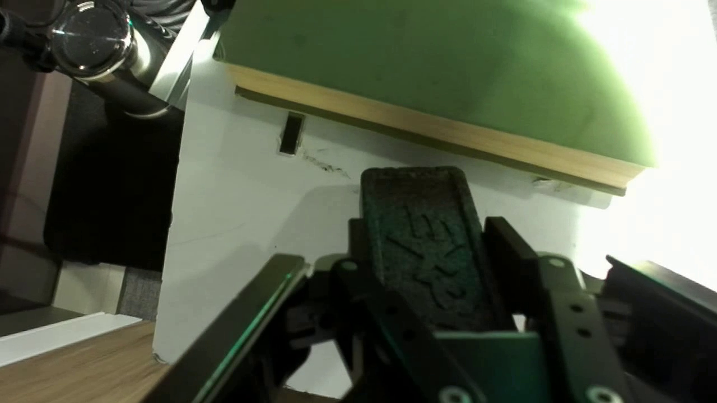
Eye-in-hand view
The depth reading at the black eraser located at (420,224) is 17 cm.
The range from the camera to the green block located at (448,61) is 19 cm.
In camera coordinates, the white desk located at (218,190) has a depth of 26 cm.
